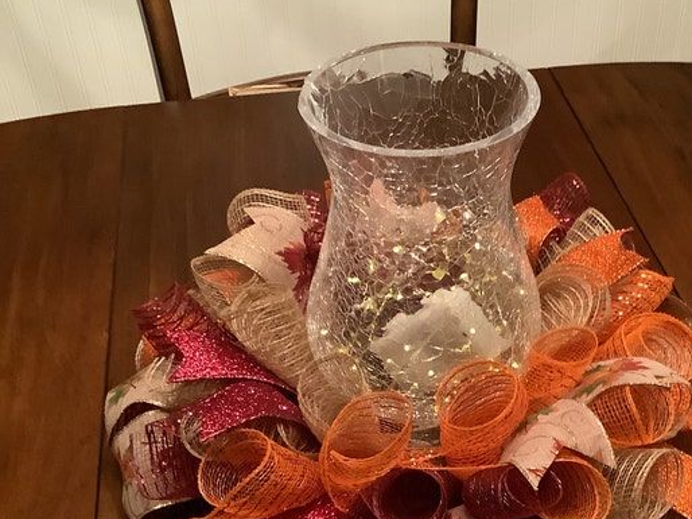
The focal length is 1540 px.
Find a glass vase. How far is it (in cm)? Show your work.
Position in the image: (420, 215)
Edge pixels: (420, 42), (420, 428)
Size in pixels = 428 - 42 = 386 px
Actual size ≈ 27.0 cm
Distance from the camera = focal length · actual size / size in pixels = 1540 · 27.0 / 386 = 107.7 cm
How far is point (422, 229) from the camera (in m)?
1.059
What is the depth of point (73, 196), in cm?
144.3
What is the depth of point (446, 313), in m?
1.064
